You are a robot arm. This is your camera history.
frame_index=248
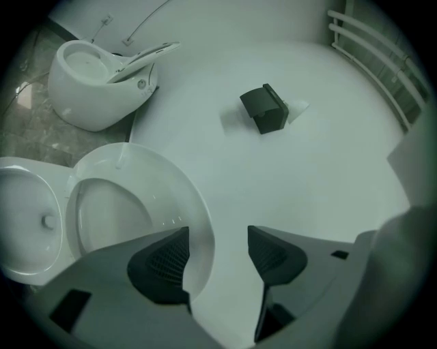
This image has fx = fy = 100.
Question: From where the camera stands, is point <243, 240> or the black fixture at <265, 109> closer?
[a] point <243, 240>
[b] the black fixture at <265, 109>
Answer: [b] the black fixture at <265, 109>

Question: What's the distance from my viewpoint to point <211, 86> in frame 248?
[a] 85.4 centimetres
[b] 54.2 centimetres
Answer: [b] 54.2 centimetres

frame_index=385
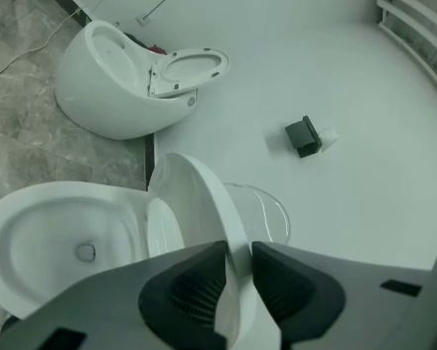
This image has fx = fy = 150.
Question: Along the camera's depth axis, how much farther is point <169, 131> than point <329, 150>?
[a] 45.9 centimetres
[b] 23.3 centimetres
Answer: [a] 45.9 centimetres

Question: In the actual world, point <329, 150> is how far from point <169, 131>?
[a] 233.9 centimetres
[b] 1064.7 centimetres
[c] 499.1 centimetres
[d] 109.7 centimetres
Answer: [d] 109.7 centimetres

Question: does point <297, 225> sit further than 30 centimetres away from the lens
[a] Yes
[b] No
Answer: [a] Yes

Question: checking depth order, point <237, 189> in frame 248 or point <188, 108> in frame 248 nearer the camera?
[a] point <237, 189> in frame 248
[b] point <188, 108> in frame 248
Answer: [a] point <237, 189> in frame 248

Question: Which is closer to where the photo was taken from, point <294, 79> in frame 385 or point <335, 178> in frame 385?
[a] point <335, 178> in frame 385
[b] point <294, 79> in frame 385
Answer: [a] point <335, 178> in frame 385

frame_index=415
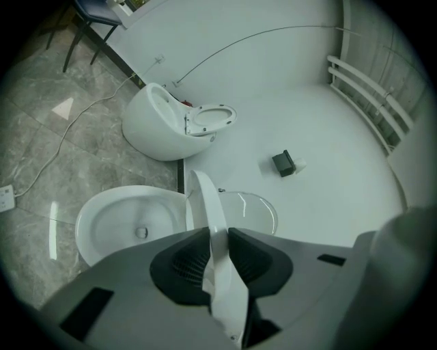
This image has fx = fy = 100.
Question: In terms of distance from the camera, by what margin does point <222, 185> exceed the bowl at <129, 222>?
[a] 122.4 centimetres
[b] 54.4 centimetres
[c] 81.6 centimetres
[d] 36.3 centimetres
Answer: [b] 54.4 centimetres

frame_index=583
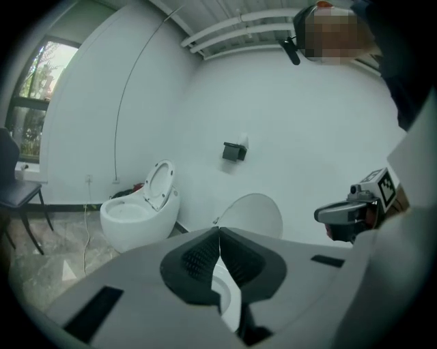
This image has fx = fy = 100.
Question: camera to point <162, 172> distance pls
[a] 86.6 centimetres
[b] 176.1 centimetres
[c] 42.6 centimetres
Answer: [a] 86.6 centimetres

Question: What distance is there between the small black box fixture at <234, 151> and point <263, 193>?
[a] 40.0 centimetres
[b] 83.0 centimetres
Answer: [a] 40.0 centimetres

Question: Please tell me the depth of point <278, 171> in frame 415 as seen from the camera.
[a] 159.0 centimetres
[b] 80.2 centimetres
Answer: [b] 80.2 centimetres

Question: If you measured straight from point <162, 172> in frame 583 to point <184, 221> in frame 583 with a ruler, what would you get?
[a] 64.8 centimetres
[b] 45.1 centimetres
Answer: [a] 64.8 centimetres

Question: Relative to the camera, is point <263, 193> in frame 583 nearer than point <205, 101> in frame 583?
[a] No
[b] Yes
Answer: [b] Yes

